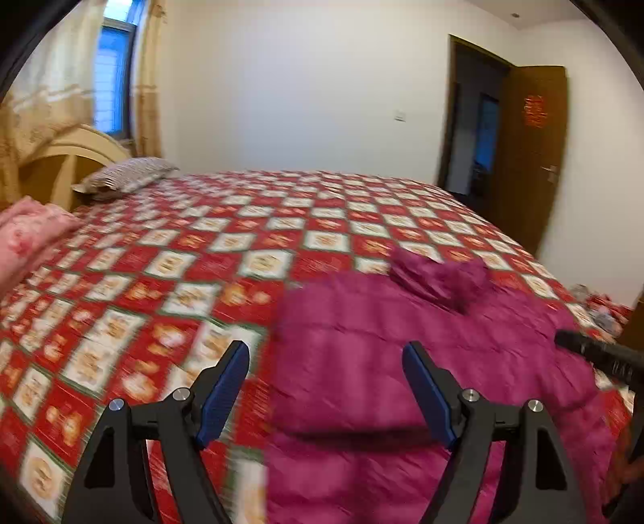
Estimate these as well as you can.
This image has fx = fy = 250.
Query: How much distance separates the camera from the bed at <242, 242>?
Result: around 0.48 metres
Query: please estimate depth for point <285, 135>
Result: around 1.74 metres
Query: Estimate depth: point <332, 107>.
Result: around 1.65 metres
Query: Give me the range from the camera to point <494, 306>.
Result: around 0.31 metres
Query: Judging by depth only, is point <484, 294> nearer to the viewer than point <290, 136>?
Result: yep
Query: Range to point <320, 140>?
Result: around 1.80 metres
